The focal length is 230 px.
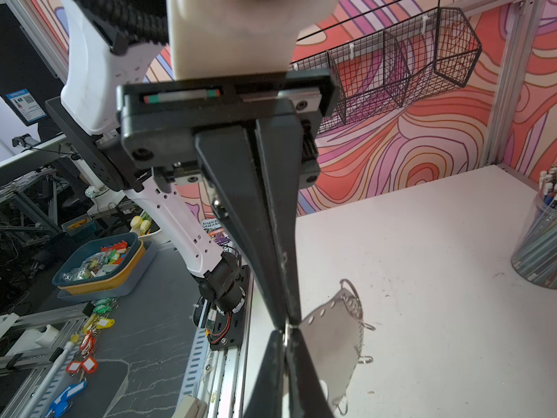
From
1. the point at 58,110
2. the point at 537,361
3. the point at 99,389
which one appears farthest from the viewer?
the point at 99,389

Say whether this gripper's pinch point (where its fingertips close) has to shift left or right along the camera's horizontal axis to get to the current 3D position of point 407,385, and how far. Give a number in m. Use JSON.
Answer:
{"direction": "right", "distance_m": 0.197}

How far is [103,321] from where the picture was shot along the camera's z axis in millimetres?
629

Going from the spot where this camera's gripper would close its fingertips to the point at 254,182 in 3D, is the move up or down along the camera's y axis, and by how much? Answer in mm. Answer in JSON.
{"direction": "up", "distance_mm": 61}

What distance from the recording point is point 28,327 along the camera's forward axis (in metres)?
0.71

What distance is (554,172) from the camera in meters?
0.33

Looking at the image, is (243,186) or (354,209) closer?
(243,186)

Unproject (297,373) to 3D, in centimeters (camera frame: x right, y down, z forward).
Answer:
(0.6, 4.5, 6.9)

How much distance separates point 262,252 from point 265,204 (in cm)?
2.0

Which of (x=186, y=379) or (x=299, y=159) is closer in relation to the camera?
(x=299, y=159)

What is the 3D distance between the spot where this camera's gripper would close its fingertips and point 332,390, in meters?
0.05

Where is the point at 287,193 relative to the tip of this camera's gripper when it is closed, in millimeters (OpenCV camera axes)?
(1, -57, 11)

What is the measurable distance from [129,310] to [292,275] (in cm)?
72.8

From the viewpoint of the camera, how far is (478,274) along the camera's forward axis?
442 millimetres

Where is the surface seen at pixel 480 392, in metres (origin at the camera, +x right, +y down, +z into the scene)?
(0.288, 0.242, 0.325)

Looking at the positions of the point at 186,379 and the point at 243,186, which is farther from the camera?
the point at 186,379

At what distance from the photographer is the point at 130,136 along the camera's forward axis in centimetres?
9.4

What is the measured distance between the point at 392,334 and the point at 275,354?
42.7 centimetres

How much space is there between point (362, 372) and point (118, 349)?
1.810 ft

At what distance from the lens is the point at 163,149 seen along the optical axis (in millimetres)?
105

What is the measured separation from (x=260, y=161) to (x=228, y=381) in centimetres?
47.1

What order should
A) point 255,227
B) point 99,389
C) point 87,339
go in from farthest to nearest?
point 87,339
point 99,389
point 255,227

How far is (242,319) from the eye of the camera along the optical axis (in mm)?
516

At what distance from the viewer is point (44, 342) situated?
0.63m

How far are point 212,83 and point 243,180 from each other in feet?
0.15

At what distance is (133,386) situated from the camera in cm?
48.5

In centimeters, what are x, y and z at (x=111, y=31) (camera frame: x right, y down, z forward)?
(-14.0, -13.9, 19.9)
